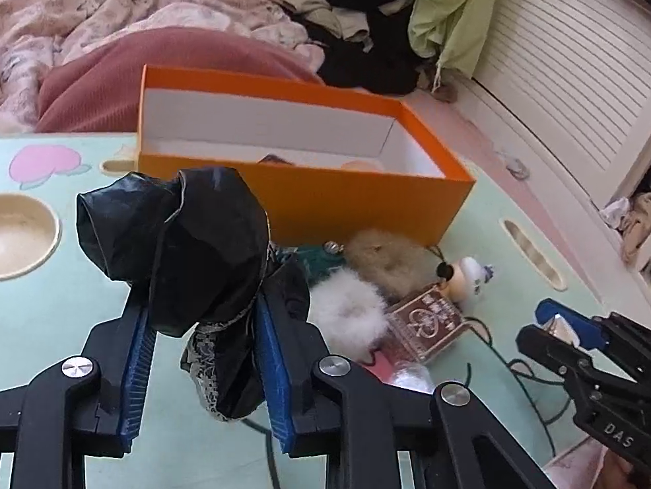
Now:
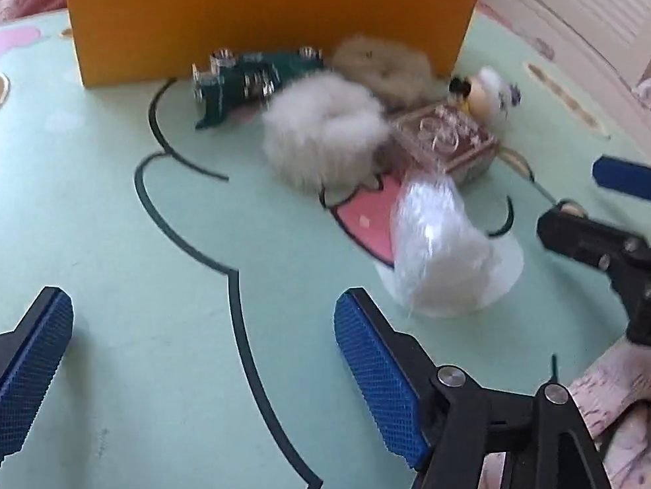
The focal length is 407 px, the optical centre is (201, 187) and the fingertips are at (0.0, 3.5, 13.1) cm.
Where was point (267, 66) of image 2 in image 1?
[299, 258]
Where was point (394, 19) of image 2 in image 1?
[401, 212]
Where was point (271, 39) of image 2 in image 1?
[300, 223]
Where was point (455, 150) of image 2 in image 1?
[434, 336]
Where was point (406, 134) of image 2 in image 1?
[399, 325]
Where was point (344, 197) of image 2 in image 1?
[347, 370]
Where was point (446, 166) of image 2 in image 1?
[426, 352]
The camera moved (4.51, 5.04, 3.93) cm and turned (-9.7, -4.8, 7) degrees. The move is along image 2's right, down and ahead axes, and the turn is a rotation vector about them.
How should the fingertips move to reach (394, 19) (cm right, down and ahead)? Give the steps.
Match in image 1: (401, 212)
Lens distortion: too large to triangulate
Depth by eye ≈ 19.7 cm
Right of the camera ≈ 10.9 cm
Down from the camera ≈ -9.4 cm
From the fingertips = (right, down, depth) − fingertips = (10.9, -9.4, 19.7) − (0.0, 3.5, 13.1) = (10.9, -12.9, 6.6) cm
Between the fingers? no
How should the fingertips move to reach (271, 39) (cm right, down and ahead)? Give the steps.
Match in image 1: (300, 223)
Lens distortion: too large to triangulate
Depth by eye ≈ 20.1 cm
Right of the camera ≈ 3.7 cm
Down from the camera ≈ -7.7 cm
From the fingertips = (right, down, depth) − fingertips = (3.7, -7.7, 20.1) − (0.0, 3.5, 13.1) = (3.7, -11.2, 7.0) cm
Between the fingers? no
